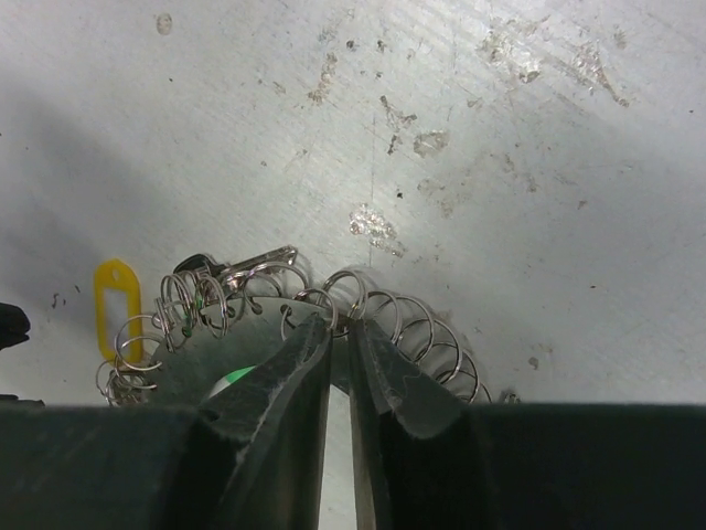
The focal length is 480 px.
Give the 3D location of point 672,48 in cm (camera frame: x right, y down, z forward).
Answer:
(8.1, -5.5, 12.0)

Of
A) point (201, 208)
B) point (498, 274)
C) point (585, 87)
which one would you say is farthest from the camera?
point (201, 208)

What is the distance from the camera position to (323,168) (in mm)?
157

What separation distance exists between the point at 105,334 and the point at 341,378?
0.11m

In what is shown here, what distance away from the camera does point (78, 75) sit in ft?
0.58

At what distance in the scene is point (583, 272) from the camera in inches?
5.56

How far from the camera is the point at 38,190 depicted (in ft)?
0.65

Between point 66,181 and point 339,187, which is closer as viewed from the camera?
point 339,187

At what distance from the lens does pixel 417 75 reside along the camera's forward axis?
0.14m

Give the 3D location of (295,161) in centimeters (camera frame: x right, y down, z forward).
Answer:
(-1.9, -3.4, 15.9)

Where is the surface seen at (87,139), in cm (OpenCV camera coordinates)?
(-10.3, -4.9, 18.3)

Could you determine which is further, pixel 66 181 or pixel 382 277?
pixel 66 181

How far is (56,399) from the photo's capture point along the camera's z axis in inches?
9.06

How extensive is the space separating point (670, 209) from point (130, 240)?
18.5 cm

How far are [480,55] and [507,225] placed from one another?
0.161ft

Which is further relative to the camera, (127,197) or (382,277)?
(127,197)

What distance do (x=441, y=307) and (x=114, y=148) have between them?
0.445 feet

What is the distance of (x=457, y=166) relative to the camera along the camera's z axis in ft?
0.47

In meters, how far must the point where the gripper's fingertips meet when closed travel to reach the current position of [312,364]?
0.03

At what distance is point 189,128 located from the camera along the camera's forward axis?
16.9cm

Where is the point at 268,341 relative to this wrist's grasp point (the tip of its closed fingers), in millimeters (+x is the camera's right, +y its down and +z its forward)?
(-27, 11, 32)

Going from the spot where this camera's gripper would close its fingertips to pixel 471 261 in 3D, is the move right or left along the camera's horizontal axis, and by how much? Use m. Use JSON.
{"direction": "right", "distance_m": 0.042}

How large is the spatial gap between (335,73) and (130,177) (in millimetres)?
90

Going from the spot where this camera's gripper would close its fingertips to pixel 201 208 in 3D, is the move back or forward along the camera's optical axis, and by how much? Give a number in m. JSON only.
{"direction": "forward", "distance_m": 0.026}

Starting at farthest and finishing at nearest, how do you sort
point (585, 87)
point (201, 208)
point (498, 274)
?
point (201, 208), point (498, 274), point (585, 87)

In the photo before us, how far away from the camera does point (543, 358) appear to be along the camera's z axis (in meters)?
0.15

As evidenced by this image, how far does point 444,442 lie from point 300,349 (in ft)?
0.25
